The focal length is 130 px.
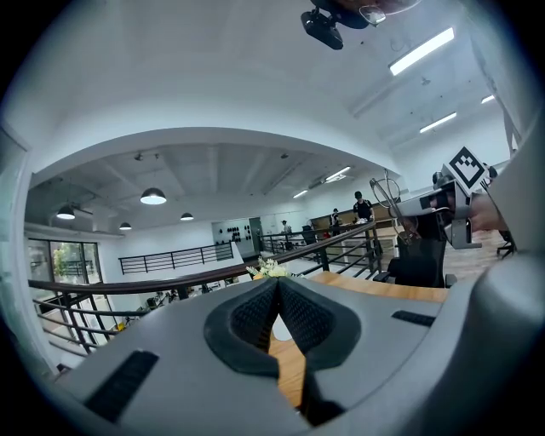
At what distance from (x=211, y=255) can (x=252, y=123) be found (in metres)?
5.610

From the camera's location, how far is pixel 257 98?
1.201m

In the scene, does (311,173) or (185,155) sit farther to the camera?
(311,173)

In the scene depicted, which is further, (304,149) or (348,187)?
(348,187)

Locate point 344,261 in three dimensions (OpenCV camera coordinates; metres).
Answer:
(1.505, 0.959, 2.525)

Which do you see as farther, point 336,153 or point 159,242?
point 159,242

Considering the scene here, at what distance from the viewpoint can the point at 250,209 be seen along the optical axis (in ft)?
19.739

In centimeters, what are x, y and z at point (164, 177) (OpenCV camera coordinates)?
(-337.7, -120.9, 315.9)

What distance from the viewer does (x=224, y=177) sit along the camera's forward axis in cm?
436.4

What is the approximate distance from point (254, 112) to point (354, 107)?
8.979ft

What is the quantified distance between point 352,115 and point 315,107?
4.805 feet

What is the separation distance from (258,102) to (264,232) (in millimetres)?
5020

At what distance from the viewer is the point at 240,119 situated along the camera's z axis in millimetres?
1050

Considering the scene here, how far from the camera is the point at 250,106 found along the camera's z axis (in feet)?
3.732

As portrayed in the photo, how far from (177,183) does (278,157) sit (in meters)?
3.504

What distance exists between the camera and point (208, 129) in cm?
92.8

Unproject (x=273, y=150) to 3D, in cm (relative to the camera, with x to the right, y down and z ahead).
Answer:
(-3.6, -192.1, 347.1)

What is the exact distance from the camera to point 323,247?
122.7 cm

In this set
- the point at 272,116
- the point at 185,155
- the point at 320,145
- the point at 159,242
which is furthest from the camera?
the point at 159,242

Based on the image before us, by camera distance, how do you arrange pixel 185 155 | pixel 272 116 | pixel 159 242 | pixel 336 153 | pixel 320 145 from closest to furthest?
1. pixel 272 116
2. pixel 320 145
3. pixel 336 153
4. pixel 185 155
5. pixel 159 242

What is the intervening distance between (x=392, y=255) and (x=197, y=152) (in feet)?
17.521

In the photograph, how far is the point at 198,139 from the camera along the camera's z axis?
991 millimetres

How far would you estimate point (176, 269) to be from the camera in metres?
4.592
